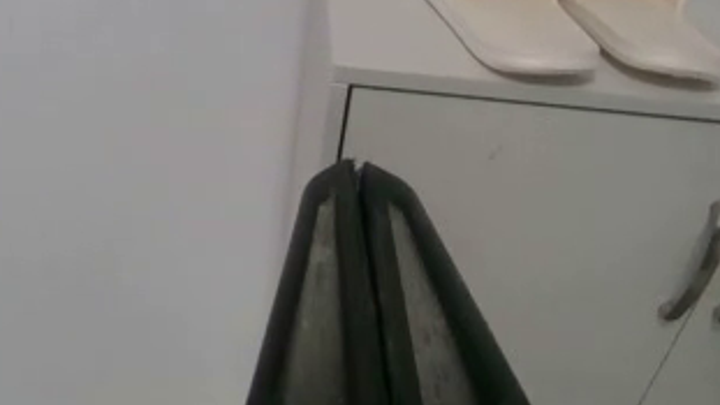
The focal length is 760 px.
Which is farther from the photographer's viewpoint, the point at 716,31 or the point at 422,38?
the point at 716,31

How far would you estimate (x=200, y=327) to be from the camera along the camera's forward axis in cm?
89.8

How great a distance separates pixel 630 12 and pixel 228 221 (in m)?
0.466

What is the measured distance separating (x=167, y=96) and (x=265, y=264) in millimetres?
224

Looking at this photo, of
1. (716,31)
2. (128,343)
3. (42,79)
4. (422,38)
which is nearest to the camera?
(422,38)

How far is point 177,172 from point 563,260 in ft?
1.397

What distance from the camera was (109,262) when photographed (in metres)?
0.832

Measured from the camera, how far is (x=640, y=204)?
49.9 cm

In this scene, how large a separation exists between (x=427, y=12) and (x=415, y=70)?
0.099 metres

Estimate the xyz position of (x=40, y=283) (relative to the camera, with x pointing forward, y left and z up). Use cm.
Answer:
(84.0, 37.2, -9.4)

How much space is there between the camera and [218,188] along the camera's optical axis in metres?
0.795

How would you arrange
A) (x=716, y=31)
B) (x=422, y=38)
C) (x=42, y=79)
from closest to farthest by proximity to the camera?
(x=422, y=38) → (x=716, y=31) → (x=42, y=79)

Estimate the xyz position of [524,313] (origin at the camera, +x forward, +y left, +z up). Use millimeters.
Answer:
(543, -114, -79)

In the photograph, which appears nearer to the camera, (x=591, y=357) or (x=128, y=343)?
(x=591, y=357)

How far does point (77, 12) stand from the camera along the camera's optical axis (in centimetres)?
68.4

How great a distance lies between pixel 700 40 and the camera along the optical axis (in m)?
0.498

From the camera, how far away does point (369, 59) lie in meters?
0.423

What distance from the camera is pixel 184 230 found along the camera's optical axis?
2.683 ft

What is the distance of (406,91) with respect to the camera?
16.84 inches

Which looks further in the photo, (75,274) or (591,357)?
(75,274)

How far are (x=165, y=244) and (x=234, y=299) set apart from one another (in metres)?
0.110

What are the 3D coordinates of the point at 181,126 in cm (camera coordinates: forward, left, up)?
(75.2, 18.3, 7.8)

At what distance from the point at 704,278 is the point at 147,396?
2.289 feet
